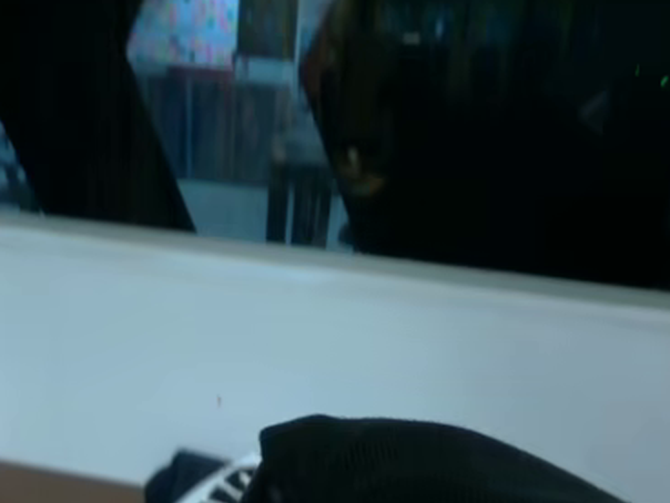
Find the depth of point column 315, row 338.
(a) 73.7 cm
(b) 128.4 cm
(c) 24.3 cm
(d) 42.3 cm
a
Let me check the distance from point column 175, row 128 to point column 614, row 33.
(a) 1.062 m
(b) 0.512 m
b
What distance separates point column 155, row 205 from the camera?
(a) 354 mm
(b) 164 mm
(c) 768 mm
c
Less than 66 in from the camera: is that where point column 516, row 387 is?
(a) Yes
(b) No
a
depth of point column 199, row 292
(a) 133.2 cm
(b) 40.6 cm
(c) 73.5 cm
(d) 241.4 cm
c
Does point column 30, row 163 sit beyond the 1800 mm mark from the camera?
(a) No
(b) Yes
a
